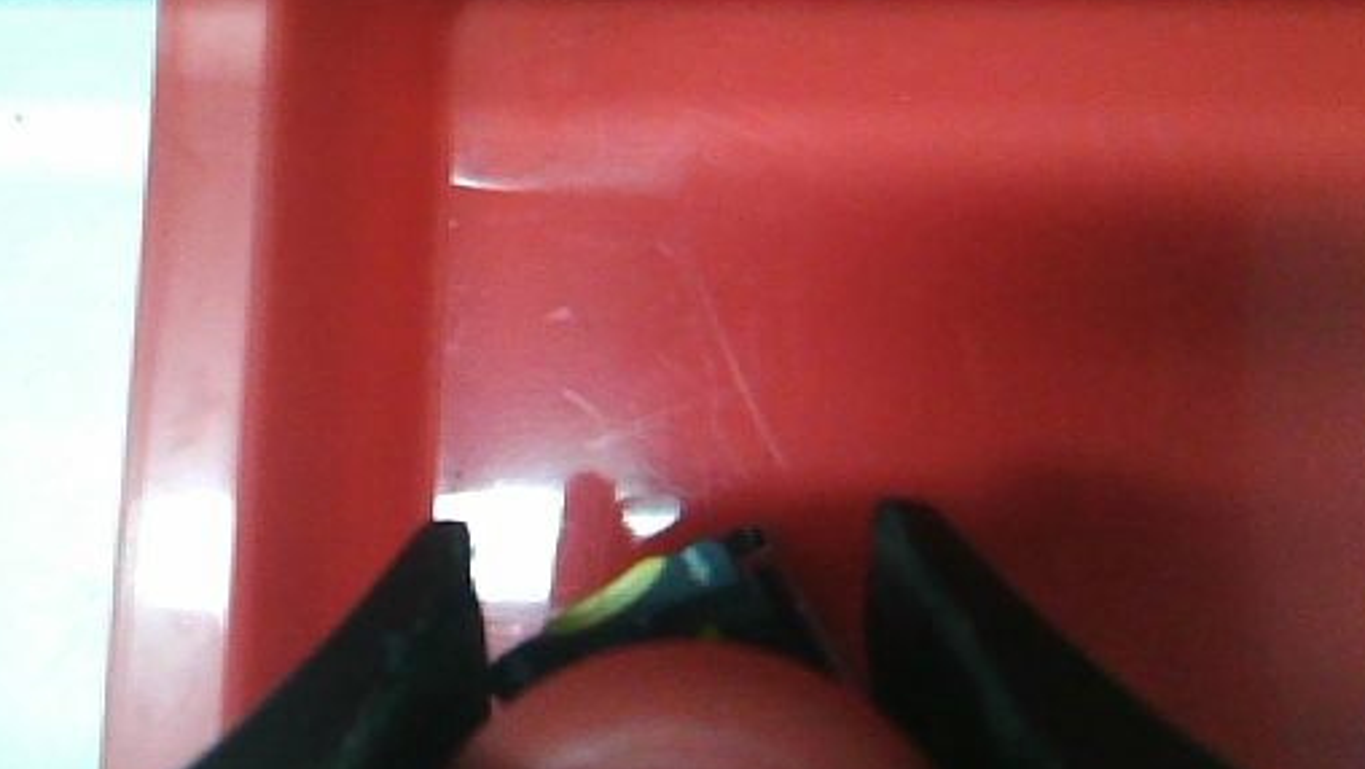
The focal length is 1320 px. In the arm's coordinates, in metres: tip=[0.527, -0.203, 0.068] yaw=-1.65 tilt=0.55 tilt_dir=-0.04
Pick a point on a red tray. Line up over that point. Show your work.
Red tray: at (1084, 205)
Where the gripper would land: (699, 617)
Error right in the image ≈ 0.047 m
Error up in the image ≈ 0.045 m
Image right, in the arm's axes = (cos(yaw), sin(yaw)) = (cos(-1.65), sin(-1.65)) = (-0.079, -0.997)
Image up, in the arm's axes = (-sin(yaw), cos(yaw)) = (0.997, -0.079)
Move = error right × image right + error up × image up = 0.047 × (-0.079, -0.997) + 0.045 × (0.997, -0.079) = (0.041, -0.050) m
New position = tip + move = (0.527, -0.203) + (0.041, -0.050) = (0.568, -0.253) m
Length of the move = √(0.041² + (-0.050)²) = 0.065 m
Lined up before the move (within 0.02 m)? 0.065 ≥ 0.02, so no
